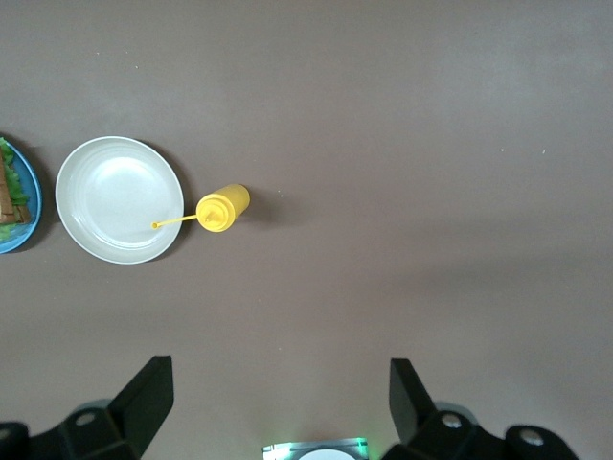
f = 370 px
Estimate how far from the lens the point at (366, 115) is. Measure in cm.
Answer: 56.1
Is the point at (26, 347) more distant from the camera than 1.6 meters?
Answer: no
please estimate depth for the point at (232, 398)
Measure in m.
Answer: 0.672
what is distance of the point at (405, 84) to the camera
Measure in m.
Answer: 0.552
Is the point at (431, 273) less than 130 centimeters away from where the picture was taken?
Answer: yes
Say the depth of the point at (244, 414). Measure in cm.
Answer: 67.9
